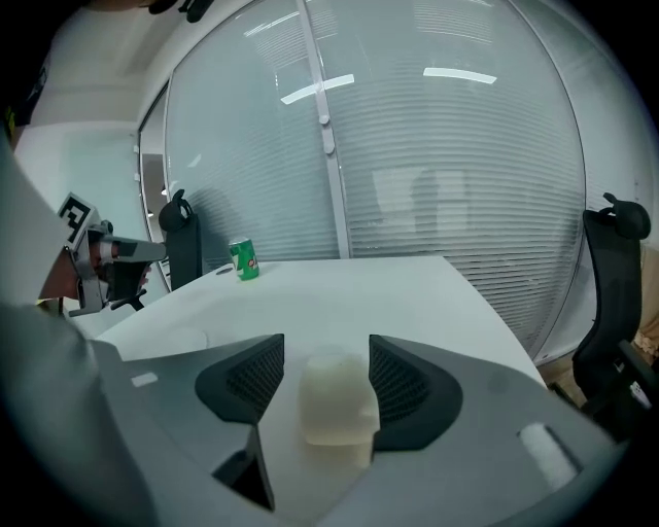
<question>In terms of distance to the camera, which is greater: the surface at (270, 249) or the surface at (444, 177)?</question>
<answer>the surface at (270, 249)</answer>
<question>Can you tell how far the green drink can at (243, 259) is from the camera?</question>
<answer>14.9 inches</answer>
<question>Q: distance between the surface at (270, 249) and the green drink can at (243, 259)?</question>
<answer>9.4 inches</answer>
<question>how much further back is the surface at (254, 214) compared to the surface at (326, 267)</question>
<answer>6.4 inches</answer>
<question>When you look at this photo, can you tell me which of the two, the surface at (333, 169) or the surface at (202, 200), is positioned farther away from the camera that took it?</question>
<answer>the surface at (202, 200)</answer>
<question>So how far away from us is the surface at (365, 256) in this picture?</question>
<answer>19.7 inches</answer>
